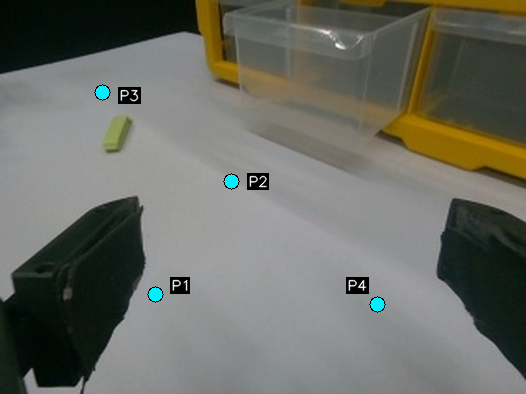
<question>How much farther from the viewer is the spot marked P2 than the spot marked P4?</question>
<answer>9.1cm.</answer>
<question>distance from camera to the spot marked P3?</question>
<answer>42.8cm.</answer>
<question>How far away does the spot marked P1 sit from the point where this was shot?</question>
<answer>18.9cm.</answer>
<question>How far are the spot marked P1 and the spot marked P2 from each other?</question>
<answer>11.0cm.</answer>
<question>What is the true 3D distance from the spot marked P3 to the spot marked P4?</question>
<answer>39.6cm.</answer>
